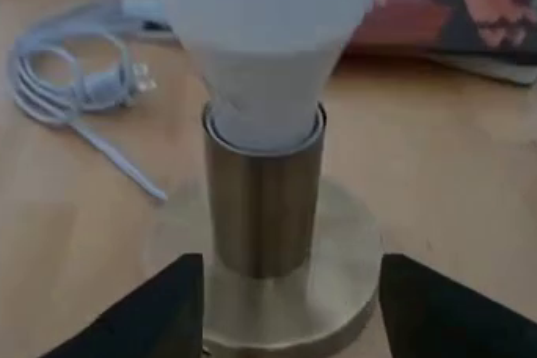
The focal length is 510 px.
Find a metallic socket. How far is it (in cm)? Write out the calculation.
Pixel: (263, 182)
Edge pixels: (209, 192), (317, 192)
Span in the image = 317 − 209 = 108 px
Actual span ≈ 3.7 cm
Distance from the camera = focal length × actual span ÷ span in the image = 510 × 3.7 ÷ 108 = 17.5 cm
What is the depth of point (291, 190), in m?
0.167
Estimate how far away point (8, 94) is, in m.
0.318
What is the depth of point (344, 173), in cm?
25.9
